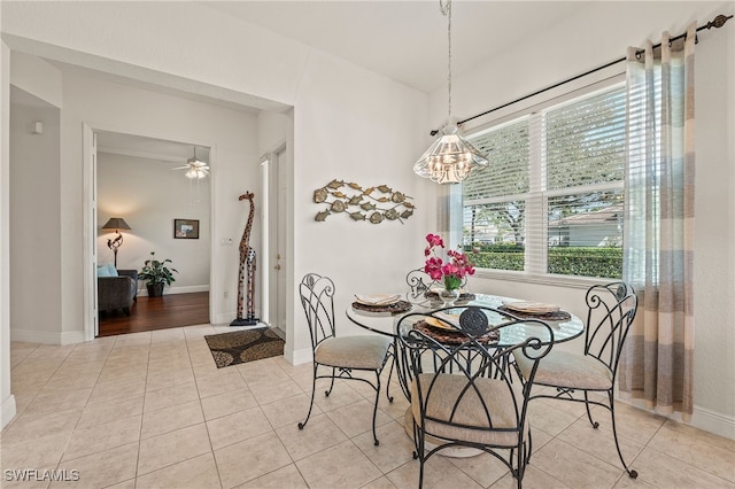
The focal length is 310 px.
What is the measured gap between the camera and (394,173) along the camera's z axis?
3762 mm

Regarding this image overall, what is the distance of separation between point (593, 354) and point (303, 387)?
232 cm

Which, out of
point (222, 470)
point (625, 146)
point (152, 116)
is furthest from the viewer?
point (152, 116)

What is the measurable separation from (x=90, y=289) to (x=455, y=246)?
4326 mm

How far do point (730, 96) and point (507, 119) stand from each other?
1507mm

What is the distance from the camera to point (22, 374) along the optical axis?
8.96 ft

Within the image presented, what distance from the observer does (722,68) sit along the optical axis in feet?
6.36

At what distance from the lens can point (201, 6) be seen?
2535mm

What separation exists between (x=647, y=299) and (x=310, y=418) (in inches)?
95.7

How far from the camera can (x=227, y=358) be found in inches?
125

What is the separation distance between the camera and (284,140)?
387 centimetres

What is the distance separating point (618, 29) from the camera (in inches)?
93.0

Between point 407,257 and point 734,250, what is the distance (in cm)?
263

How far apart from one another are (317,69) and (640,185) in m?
2.93

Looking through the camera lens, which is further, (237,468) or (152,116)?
(152,116)

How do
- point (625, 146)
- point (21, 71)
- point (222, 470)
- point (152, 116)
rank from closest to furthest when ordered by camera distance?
point (222, 470) < point (625, 146) < point (21, 71) < point (152, 116)

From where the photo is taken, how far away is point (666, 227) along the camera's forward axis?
2.05 m

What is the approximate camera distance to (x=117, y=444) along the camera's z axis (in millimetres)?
1831

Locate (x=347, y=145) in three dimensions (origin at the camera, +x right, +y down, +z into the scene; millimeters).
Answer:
(-217, -1073, 3387)

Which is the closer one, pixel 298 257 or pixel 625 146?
pixel 625 146

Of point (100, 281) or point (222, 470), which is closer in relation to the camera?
point (222, 470)

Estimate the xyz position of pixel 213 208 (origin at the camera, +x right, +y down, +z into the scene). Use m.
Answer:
(-2.22, -0.52, 4.50)

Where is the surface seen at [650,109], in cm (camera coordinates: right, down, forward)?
(194, -92, 215)
